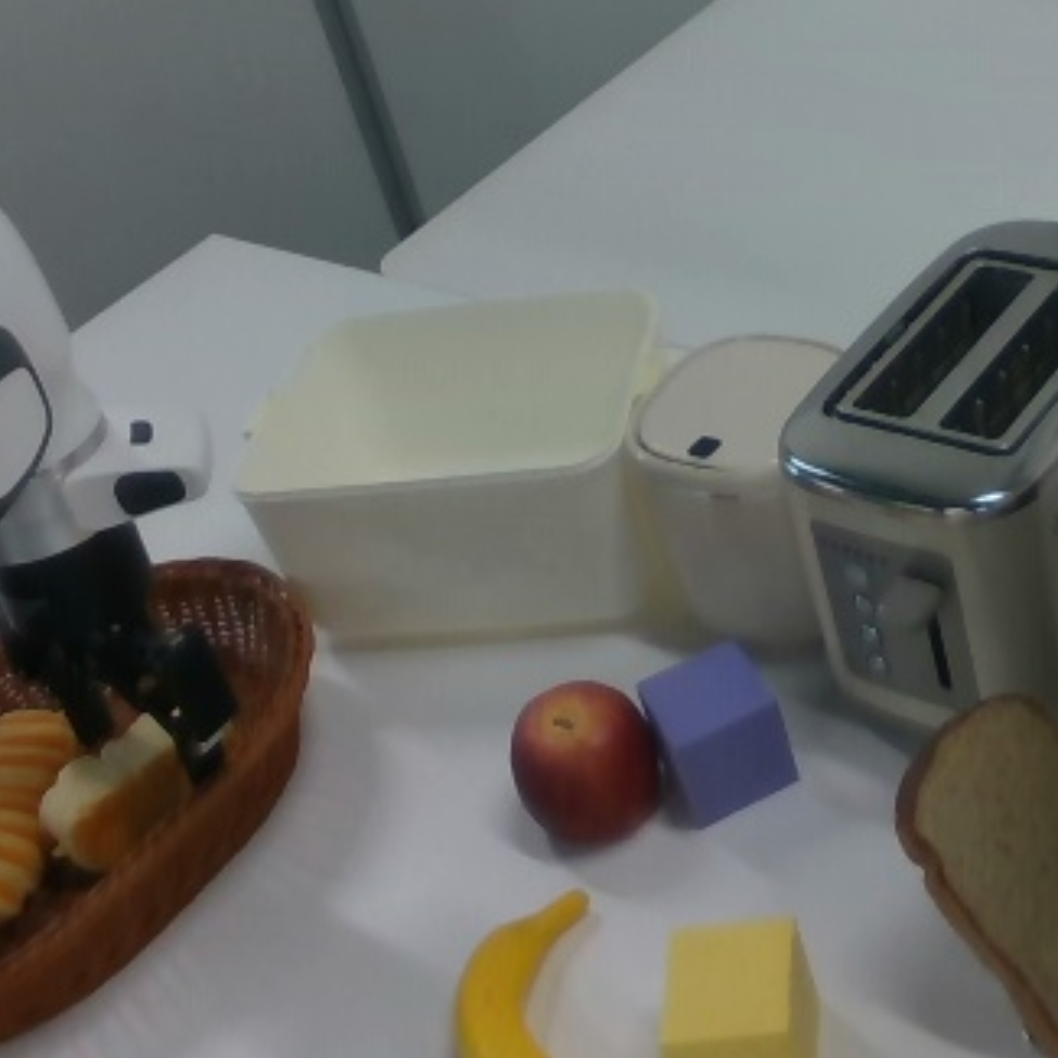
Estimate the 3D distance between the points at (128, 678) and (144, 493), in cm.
11.6
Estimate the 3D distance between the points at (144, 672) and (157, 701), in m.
0.018
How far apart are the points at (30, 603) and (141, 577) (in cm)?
5.8
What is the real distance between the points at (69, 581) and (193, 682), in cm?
8.2
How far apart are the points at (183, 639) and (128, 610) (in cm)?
3.3
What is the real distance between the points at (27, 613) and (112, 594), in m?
0.042
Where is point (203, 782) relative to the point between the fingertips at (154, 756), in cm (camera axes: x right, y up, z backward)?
3.6, -0.7, 3.4
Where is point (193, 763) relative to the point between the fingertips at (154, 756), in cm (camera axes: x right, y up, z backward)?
3.3, 0.6, 4.2
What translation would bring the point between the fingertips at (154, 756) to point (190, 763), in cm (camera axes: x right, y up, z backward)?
3.2, 0.6, 4.4
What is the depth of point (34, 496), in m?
0.957
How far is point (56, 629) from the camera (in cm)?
100.2
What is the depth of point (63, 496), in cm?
96.4
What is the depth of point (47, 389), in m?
0.949
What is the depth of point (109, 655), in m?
1.033
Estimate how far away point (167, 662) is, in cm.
100.3
